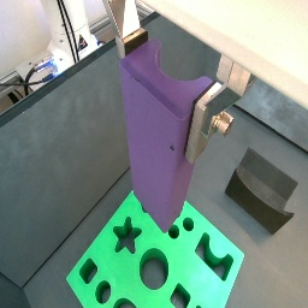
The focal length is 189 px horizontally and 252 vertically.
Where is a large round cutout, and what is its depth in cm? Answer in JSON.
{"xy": [155, 271], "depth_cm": 37.5}
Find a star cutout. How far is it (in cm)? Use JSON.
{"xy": [129, 234], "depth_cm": 41.1}
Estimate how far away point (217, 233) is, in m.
0.36
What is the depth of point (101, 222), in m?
0.43
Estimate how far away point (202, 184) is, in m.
0.47
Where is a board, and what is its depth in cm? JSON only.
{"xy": [122, 271], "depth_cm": 33.3}
